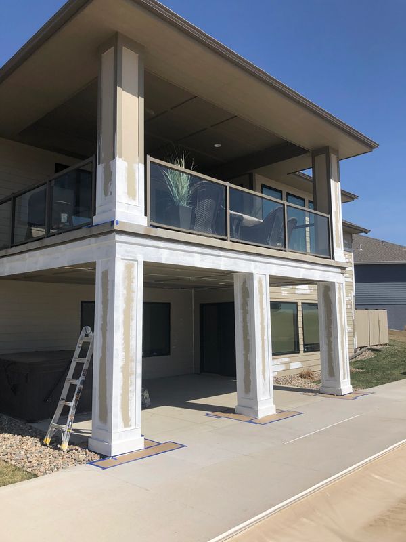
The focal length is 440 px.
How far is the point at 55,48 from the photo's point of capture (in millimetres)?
6727

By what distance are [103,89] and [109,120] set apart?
0.54 metres

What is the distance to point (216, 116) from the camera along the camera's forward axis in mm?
9414

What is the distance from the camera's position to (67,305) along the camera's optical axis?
1043cm

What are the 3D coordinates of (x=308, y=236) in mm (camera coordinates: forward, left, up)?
(10016, -2369, 769)

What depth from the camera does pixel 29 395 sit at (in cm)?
764

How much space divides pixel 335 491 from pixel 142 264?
12.0ft

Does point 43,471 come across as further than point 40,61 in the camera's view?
No

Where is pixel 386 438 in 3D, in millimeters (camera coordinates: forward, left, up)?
(6539, -2691, -2462)

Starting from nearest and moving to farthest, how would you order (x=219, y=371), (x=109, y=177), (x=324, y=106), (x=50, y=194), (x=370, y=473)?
(x=370, y=473) → (x=109, y=177) → (x=50, y=194) → (x=324, y=106) → (x=219, y=371)

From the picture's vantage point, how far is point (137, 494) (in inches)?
178

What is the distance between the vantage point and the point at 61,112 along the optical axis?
355 inches

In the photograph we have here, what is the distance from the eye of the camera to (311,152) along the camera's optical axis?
1097 cm

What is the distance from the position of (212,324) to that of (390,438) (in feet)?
24.5

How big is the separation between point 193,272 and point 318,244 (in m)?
3.46

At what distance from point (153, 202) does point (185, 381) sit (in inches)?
272

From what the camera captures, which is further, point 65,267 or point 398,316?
point 398,316

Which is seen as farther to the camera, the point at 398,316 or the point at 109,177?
the point at 398,316

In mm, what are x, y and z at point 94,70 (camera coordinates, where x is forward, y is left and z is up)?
(7332, 1790, 3307)

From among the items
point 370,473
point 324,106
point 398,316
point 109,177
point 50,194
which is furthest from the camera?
point 398,316

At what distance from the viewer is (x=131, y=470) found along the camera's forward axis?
5.26m

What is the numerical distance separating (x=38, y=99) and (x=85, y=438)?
602cm

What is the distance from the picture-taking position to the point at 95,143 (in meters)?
10.4
